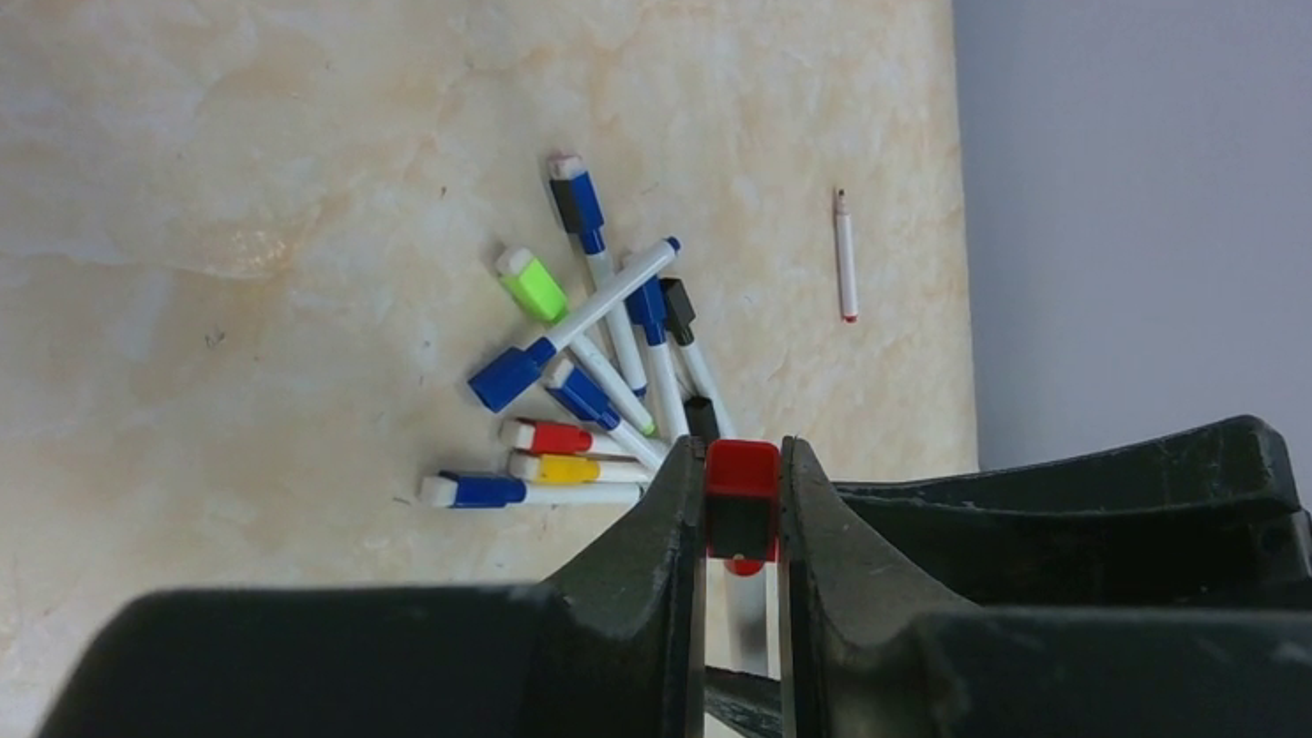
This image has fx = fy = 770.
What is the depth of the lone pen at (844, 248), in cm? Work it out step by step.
Physical span ≈ 8.7 cm
Opposite edges: (839, 187), (850, 321)
Span in the image = √((850 − 839)² + (321 − 187)²) = 134 px
Depth = focal length × physical span ÷ span in the image = 770 × 8.7 ÷ 134 = 50.0 cm
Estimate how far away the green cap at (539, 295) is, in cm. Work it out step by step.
Physical span ≈ 3.5 cm
Opposite edges: (503, 250), (559, 320)
Span in the image = √((559 − 503)² + (320 − 250)²) = 90 px
Depth = focal length × physical span ÷ span in the image = 770 × 3.5 ÷ 90 = 29.9 cm
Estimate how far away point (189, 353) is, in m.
0.212
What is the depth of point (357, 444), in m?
0.254
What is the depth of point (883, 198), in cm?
53.2
